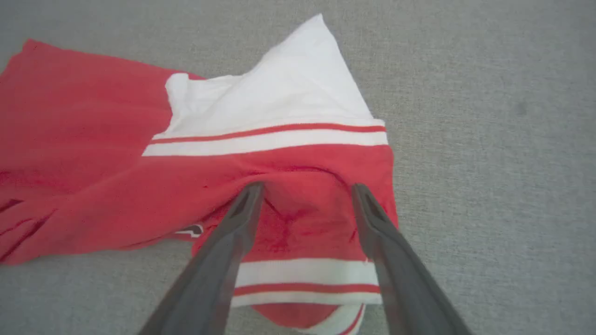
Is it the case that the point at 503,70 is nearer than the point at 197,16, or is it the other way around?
the point at 503,70

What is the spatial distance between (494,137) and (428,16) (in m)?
0.119

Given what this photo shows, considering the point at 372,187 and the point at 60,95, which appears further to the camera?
the point at 60,95

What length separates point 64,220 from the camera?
13.0 cm

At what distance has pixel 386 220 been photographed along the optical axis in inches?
3.43

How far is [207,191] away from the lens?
0.126 metres

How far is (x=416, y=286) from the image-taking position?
0.062 m

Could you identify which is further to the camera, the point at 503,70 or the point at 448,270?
the point at 503,70

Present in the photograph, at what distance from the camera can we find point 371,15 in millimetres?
202

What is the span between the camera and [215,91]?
16.3cm

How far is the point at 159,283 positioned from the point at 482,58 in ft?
0.933

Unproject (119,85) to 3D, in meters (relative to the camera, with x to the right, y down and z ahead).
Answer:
(-0.150, -0.067, 0.185)

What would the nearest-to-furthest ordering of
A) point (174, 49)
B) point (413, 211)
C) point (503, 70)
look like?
point (413, 211) < point (503, 70) < point (174, 49)

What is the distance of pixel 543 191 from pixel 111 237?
26.9cm

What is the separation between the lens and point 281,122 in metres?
0.128

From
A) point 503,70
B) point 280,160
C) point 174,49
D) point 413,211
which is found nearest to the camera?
point 280,160

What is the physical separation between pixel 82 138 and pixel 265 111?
0.490 feet

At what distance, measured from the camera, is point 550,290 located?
0.125 m

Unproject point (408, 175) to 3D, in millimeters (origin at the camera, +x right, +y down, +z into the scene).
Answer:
(71, 6, 151)

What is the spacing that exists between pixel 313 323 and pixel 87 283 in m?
0.157

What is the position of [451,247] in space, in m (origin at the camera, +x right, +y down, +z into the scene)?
(0.090, 0.049, 0.137)

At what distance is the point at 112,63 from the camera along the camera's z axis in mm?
197

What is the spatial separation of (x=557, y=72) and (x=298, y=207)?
0.739 feet
